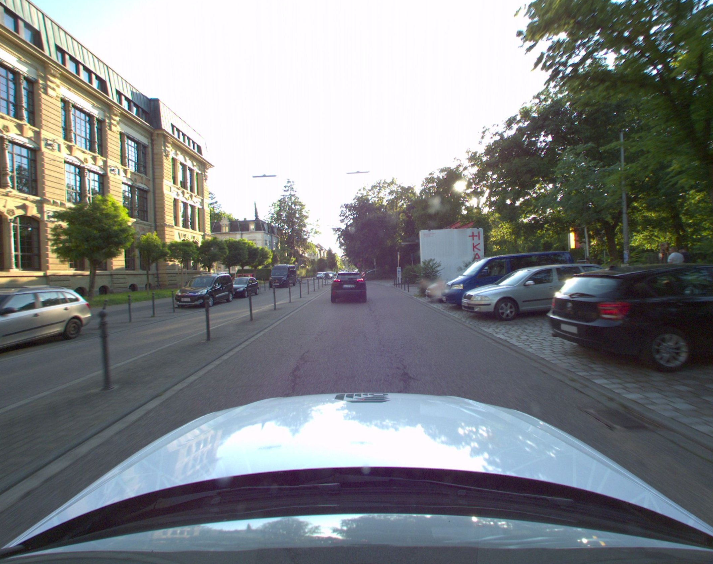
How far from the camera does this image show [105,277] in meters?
27.0

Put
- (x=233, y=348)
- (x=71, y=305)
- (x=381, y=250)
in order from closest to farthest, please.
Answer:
(x=233, y=348) < (x=71, y=305) < (x=381, y=250)

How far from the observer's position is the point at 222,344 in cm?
689

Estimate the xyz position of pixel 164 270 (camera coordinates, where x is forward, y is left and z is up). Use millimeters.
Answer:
(33797, 19962, 1191)

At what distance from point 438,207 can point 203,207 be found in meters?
30.5

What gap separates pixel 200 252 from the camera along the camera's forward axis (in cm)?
3341

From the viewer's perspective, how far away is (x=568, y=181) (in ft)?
40.0

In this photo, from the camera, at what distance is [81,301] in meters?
9.84

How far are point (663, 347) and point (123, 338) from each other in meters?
11.7

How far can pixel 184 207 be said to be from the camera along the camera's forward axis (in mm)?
38633

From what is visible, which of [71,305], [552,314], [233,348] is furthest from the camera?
[71,305]

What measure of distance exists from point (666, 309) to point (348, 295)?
38.4ft

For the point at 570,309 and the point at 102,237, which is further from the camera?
the point at 102,237

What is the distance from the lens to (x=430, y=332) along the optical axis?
7924mm

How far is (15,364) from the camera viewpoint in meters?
6.66

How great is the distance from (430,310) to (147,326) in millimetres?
10229

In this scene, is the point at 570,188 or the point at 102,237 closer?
the point at 570,188

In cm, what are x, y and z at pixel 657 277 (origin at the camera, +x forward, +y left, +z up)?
(558, -519, 8)

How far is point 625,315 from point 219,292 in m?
18.3

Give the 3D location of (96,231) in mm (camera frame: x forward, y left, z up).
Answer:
(17973, 14437, 2772)

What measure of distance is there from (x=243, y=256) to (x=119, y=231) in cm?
2081

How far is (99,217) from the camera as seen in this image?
1762 cm

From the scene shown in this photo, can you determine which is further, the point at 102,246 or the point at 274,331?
the point at 102,246
